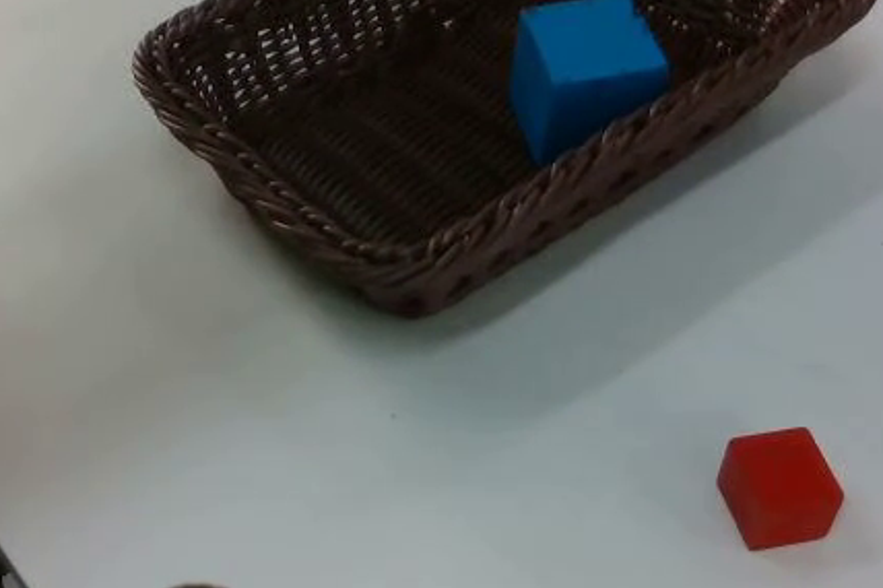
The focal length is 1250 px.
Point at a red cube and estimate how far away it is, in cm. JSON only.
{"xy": [780, 487], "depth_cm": 42.7}
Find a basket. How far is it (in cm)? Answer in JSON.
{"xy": [168, 79], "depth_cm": 53.2}
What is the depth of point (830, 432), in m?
0.472
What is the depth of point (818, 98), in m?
0.599
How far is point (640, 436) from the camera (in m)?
0.476
